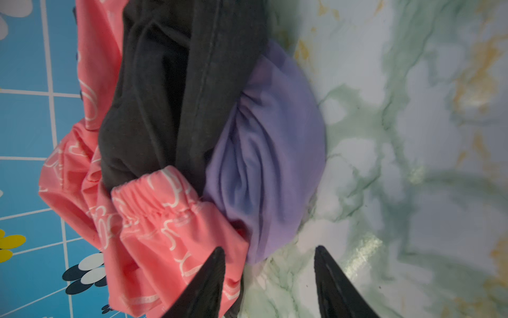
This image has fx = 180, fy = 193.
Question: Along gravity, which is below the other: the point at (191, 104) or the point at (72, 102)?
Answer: the point at (191, 104)

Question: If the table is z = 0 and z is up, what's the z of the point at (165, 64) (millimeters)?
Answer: about 71 mm

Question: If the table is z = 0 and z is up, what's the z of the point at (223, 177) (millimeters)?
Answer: about 52 mm

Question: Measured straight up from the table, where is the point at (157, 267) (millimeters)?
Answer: about 79 mm

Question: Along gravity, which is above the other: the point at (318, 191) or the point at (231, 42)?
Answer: the point at (231, 42)

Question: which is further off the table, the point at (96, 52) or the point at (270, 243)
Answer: the point at (96, 52)

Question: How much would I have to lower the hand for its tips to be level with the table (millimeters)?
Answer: about 54 mm

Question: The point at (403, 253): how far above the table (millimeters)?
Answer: about 0 mm

